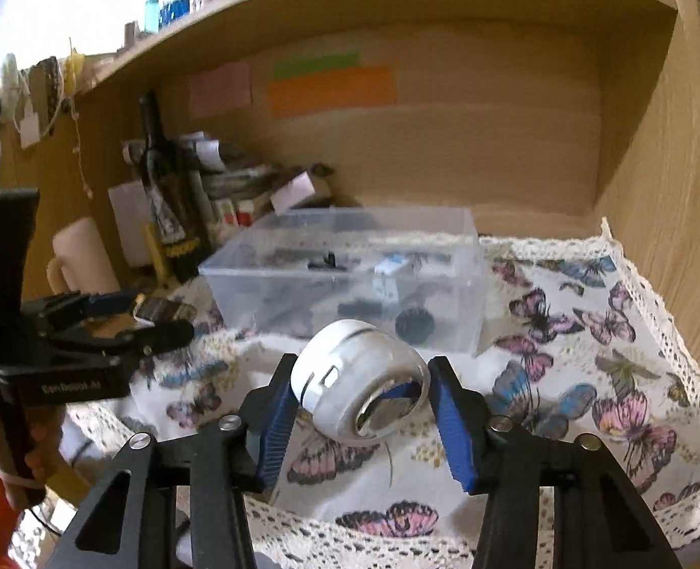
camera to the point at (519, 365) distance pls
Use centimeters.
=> 22.1 centimeters
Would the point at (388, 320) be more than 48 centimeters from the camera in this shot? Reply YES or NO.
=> NO
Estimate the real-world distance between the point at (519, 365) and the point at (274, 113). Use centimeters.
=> 48.8 centimeters
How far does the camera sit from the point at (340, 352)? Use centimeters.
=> 10.9 centimeters
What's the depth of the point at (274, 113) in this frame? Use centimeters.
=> 44.7 centimeters
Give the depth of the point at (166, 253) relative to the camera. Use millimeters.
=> 404 millimeters
